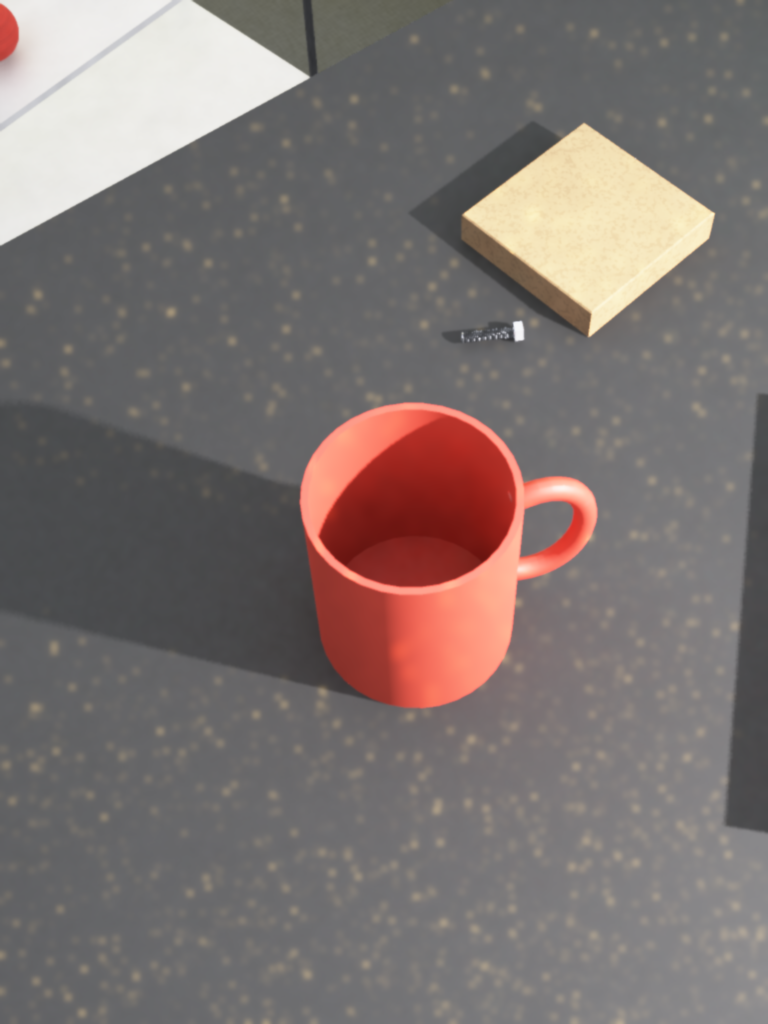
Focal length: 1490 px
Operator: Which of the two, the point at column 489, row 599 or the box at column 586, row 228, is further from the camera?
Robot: the box at column 586, row 228
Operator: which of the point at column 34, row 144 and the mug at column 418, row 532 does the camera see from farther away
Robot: the point at column 34, row 144
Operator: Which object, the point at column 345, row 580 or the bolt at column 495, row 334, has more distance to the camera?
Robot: the bolt at column 495, row 334
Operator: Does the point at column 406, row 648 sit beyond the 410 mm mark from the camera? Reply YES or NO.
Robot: YES
